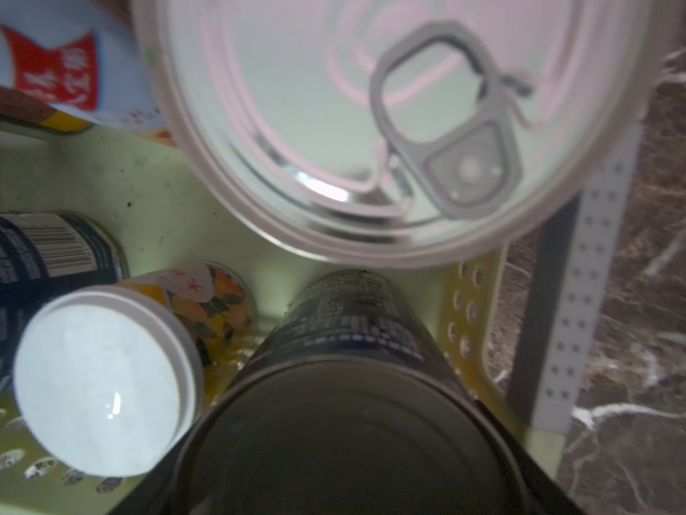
Q1. Test item: indicate whether the dark can at (x=1, y=260) is located left or right of the gripper. Answer in a sentence.
A1. That's left.

Q2. how far do the fingers have to go forward to get to the dark can at (x=1, y=260)
I need it in centimetres. Tell me briefly.
A2. Approximately 3.9cm.

